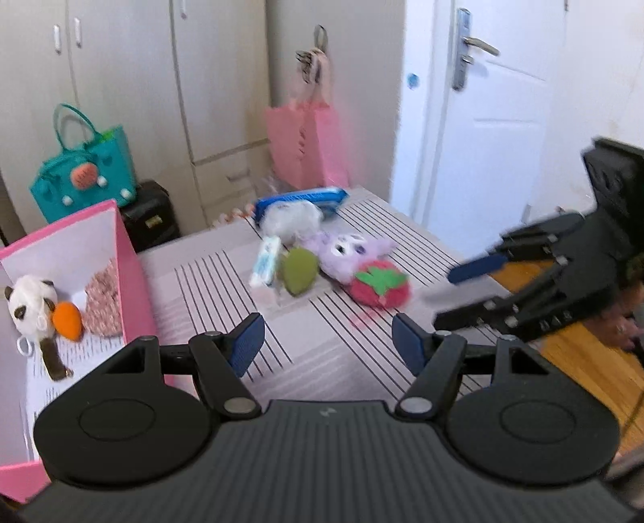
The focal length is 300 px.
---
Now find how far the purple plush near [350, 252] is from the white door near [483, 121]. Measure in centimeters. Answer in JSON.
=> {"answer_cm": 71.2}
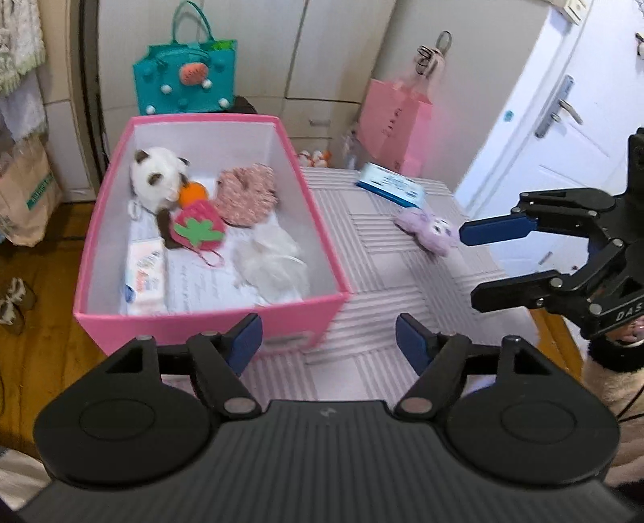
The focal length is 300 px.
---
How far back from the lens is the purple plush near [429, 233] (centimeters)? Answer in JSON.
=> {"answer_cm": 43.5}
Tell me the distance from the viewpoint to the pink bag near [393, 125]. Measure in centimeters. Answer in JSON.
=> {"answer_cm": 92.4}
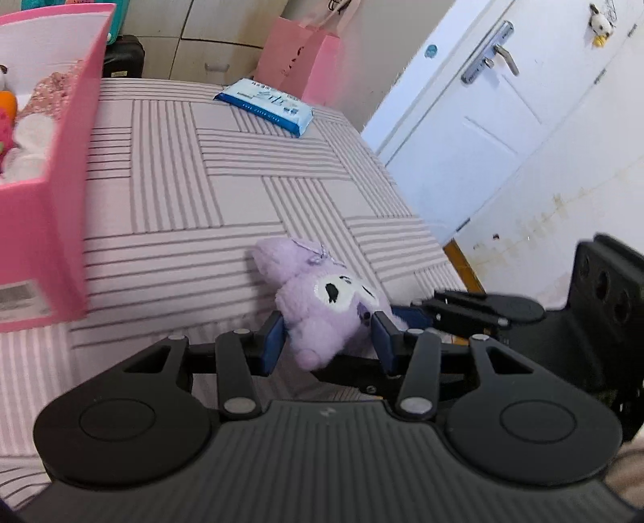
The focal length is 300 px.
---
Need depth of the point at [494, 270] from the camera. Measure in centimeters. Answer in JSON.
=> {"answer_cm": 141.1}
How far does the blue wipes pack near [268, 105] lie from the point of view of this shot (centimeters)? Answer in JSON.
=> {"answer_cm": 34.8}
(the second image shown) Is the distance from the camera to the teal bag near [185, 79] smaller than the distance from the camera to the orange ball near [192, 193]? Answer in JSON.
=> {"answer": false}
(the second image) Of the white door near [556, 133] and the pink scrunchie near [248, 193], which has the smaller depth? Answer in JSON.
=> {"answer": "pink scrunchie"}
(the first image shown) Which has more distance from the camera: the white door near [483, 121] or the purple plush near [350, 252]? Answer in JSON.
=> {"answer": "white door"}
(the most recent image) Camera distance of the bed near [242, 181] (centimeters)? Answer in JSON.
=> {"answer_cm": 27.0}
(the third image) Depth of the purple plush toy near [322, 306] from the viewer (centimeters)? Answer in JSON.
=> {"answer_cm": 14.4}
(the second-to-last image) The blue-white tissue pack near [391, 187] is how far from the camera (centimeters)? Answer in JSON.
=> {"answer_cm": 51.2}
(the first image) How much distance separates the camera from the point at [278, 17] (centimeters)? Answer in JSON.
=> {"answer_cm": 85.1}
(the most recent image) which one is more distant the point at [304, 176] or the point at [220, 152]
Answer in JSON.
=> {"answer": "point at [304, 176]"}
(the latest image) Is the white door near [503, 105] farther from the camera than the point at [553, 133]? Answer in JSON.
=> {"answer": false}
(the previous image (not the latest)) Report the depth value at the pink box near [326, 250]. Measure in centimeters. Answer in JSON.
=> {"answer_cm": 26.1}
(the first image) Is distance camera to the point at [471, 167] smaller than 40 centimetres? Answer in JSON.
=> {"answer": false}
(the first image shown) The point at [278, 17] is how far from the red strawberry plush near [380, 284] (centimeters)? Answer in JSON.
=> {"answer_cm": 106.4}
